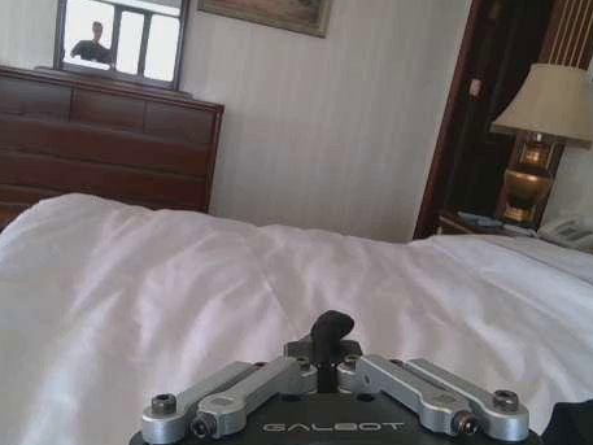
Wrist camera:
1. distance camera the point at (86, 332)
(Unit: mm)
638 millimetres
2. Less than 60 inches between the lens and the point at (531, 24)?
No
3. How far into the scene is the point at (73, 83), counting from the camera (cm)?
252.1 centimetres
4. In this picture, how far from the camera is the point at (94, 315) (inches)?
27.0 inches
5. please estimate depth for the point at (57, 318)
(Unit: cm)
65.6 centimetres
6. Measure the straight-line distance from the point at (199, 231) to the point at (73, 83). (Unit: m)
1.782 metres
